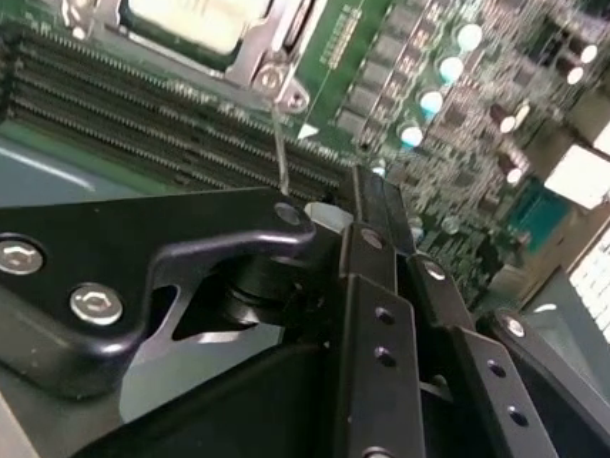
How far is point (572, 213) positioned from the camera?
0.715 feet

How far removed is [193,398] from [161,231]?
0.098 feet

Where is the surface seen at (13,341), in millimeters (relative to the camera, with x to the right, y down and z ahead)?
(-35, 14, 69)

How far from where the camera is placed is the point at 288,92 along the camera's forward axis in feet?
0.699

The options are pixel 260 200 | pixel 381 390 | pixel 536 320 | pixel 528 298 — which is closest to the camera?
pixel 381 390

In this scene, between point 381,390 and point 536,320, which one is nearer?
point 381,390

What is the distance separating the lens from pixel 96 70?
0.212 m

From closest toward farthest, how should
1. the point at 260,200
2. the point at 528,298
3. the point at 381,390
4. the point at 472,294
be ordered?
the point at 381,390 < the point at 260,200 < the point at 528,298 < the point at 472,294

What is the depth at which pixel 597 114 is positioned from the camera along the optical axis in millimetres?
196

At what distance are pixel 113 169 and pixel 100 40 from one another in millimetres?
51

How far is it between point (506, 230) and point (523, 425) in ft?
0.563

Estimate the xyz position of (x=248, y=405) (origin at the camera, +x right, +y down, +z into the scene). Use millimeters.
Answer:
(-7, 23, 72)

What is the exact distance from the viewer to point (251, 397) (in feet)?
0.242

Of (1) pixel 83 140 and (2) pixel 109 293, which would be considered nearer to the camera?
(2) pixel 109 293

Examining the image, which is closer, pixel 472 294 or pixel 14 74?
pixel 14 74

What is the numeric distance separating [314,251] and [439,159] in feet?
0.419

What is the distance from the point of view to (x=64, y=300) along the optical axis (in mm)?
71

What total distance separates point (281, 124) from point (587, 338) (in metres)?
0.135

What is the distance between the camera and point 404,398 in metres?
0.075

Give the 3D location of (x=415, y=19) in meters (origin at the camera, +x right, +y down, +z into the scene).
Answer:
(0.038, -0.072, 0.193)

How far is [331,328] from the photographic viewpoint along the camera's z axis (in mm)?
91

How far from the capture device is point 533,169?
0.697 feet

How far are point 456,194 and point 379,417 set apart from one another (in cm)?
17.7
